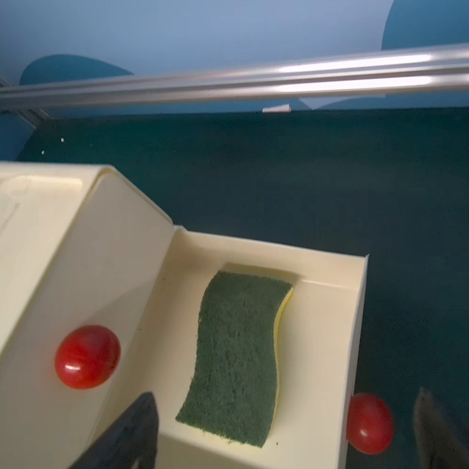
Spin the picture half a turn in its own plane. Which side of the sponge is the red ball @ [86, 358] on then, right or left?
Right
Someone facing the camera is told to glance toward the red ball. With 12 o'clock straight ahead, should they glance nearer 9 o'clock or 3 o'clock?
3 o'clock
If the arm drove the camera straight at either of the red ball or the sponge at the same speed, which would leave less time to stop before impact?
The red ball
